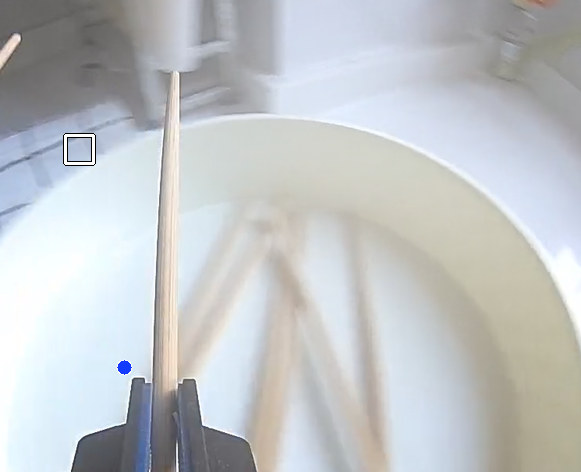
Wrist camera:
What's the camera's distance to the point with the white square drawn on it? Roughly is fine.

0.34 m

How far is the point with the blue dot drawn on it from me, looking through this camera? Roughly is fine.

0.22 m

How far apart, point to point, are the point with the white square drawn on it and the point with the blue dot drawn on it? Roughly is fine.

0.20 m

